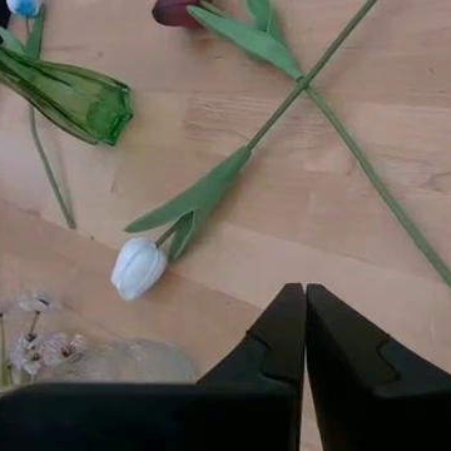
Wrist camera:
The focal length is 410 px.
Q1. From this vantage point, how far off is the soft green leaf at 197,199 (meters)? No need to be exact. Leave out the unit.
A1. 0.28

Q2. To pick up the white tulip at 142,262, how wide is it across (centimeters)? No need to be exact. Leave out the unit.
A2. 4

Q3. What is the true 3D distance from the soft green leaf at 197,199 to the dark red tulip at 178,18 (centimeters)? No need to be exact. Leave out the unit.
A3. 15

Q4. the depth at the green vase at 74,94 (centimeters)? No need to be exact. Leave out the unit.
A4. 33

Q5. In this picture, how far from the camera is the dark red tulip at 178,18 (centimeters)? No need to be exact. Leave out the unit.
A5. 32

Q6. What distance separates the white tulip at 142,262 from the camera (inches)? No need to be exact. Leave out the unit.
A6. 11

